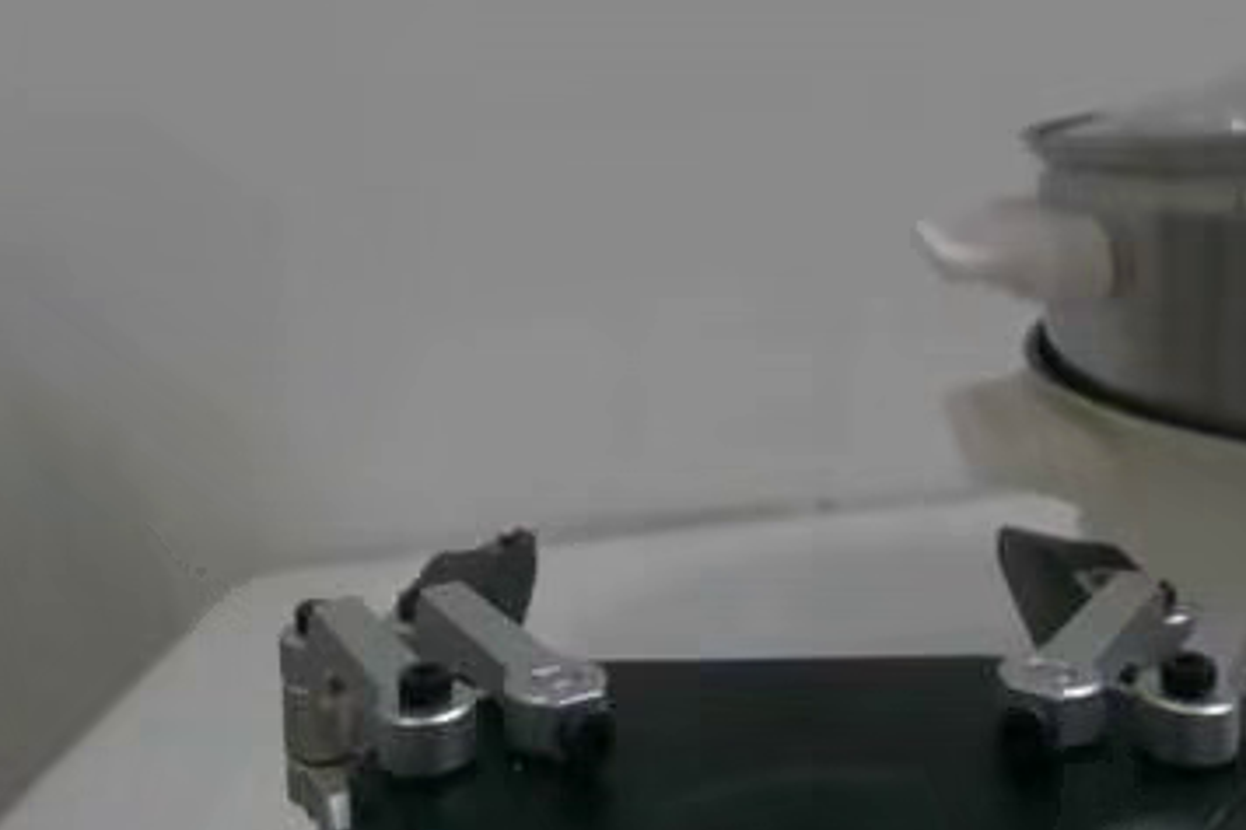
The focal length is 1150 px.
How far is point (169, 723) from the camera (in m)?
0.504
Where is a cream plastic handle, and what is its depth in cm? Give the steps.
Location: (1030, 250)
Edge pixels: (922, 248), (1111, 248)
Size in the image = 1111 - 922 = 189 px
Actual size ≈ 5.3 cm
Depth = focal length · actual size / size in the image = 1150 · 5.3 / 189 = 32.2 cm
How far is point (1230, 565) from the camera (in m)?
0.292
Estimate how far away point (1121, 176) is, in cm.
30.3
